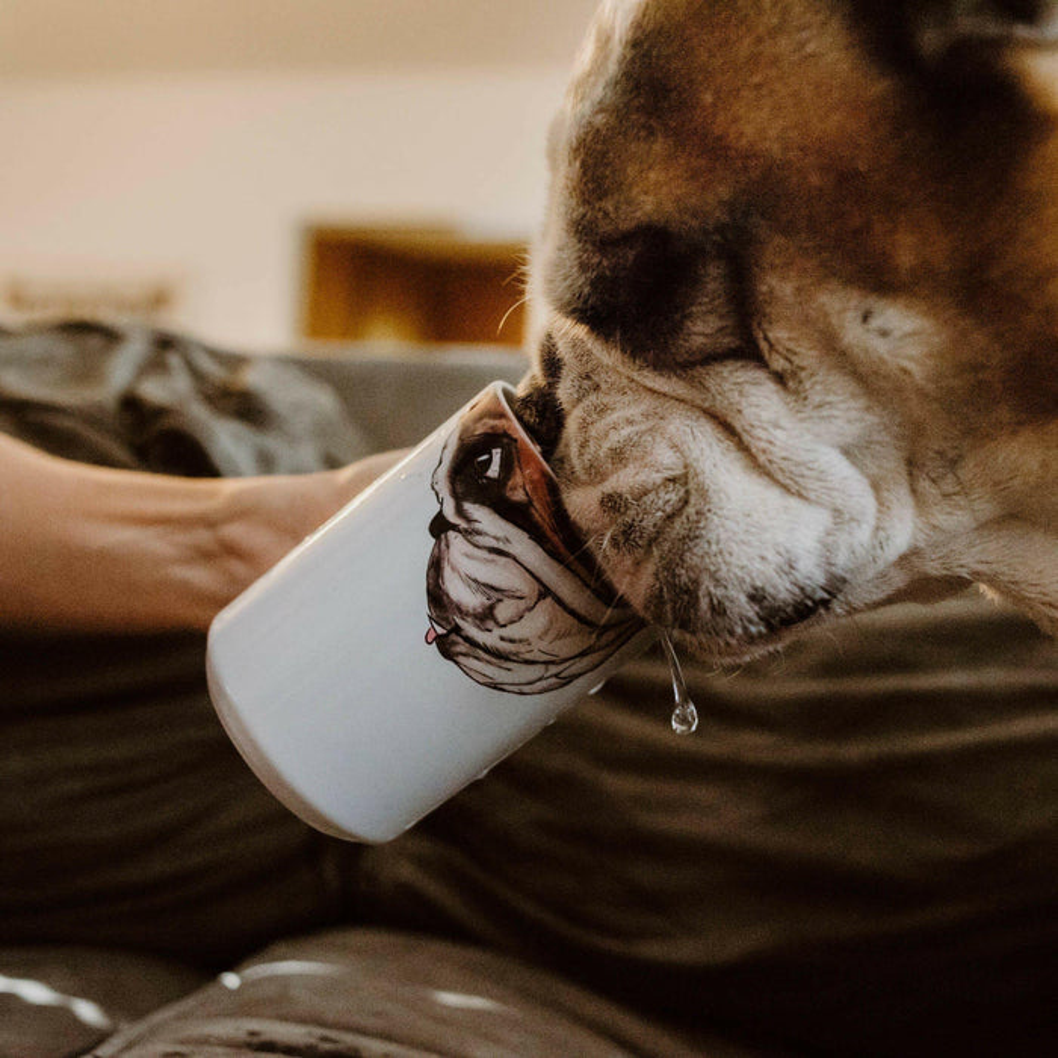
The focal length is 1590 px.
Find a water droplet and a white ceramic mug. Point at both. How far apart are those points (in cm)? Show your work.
Water droplet: pixel (679, 692), depth: about 45.1 cm
White ceramic mug: pixel (416, 632), depth: about 42.1 cm
Difference across the image: about 7.5 cm
Depth difference = 45.1 - 42.1 = 3.0 cm
Straight-line distance = sqrt(difference across the image^2 + depth difference^2) = sqrt(7.5^2 + 3.0^2) = 8.1 cm
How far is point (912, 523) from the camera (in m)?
0.443
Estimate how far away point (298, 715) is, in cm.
41.5
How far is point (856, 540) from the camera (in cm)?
44.0
